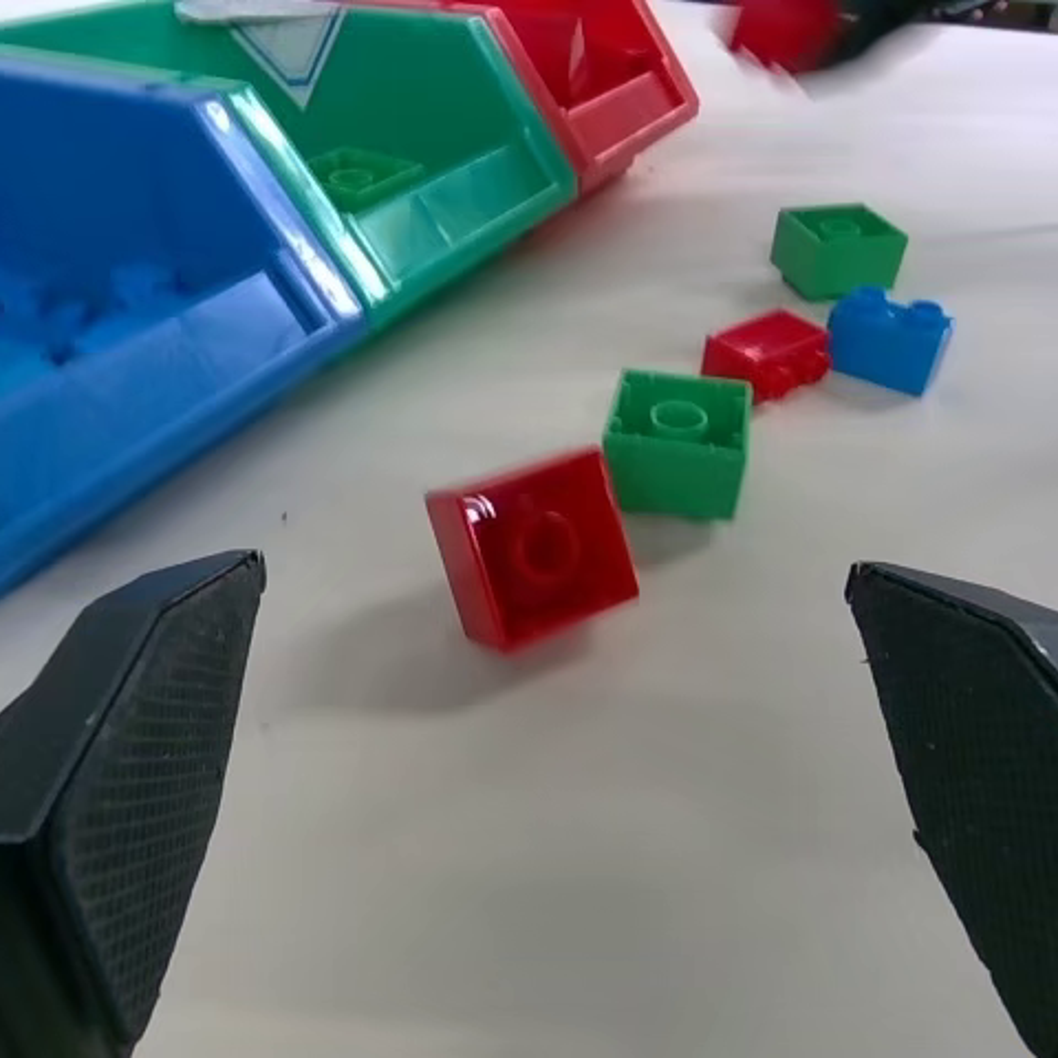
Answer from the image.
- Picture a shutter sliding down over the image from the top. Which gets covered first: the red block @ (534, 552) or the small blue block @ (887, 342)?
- the small blue block
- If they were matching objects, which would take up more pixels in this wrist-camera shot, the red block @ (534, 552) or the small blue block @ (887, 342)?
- the red block
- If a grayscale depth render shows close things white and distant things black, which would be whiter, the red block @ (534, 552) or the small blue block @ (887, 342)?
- the red block
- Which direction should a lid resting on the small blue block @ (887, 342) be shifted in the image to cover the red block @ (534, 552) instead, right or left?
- left
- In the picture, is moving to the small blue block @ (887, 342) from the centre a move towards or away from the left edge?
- away from
